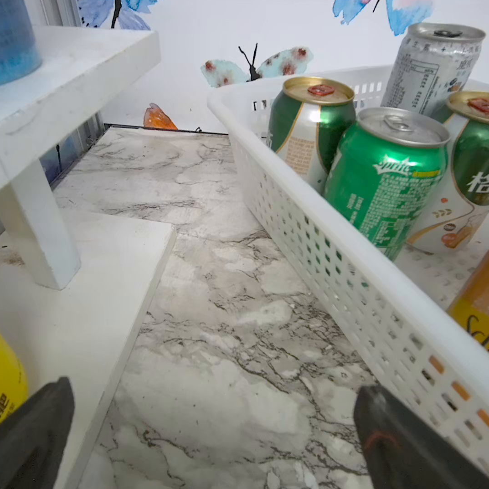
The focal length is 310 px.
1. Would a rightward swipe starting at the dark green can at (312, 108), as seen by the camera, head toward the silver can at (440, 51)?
yes
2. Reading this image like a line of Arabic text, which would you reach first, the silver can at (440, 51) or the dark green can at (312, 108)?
the silver can
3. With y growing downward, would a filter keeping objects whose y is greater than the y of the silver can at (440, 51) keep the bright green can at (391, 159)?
yes
